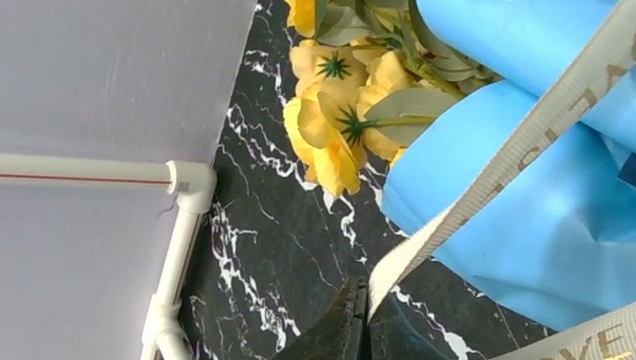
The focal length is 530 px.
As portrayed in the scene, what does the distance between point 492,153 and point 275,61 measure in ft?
1.09

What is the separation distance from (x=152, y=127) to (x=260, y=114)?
11.3cm

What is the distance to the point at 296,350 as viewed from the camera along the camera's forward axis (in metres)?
0.09

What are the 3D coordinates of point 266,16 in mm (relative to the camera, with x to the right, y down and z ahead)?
(-44, -146, 501)

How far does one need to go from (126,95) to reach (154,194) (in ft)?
0.35

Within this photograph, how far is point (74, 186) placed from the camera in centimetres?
49.6

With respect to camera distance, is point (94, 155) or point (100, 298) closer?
point (94, 155)

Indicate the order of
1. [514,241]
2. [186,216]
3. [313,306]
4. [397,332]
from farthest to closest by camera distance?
[186,216] > [313,306] > [514,241] > [397,332]

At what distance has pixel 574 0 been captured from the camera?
14.5cm

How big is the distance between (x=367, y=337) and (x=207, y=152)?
1.618 ft

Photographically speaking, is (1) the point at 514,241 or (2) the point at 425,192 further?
(2) the point at 425,192

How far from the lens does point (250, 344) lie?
49.0 cm

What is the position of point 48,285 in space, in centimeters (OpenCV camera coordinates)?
(-27.1, 10.8, 56.3)

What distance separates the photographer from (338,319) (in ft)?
0.35

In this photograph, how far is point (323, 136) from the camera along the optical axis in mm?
262

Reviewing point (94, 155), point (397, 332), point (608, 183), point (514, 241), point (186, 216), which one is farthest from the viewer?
point (186, 216)

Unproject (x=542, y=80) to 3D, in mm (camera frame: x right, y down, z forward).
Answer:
(69, -30, 159)

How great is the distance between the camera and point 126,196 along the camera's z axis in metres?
0.55

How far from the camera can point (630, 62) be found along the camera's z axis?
11.0 centimetres

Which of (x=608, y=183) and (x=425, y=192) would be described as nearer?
(x=608, y=183)

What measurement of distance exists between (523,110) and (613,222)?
0.05 m

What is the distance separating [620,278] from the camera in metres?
0.14

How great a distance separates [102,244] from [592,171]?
51.9 cm
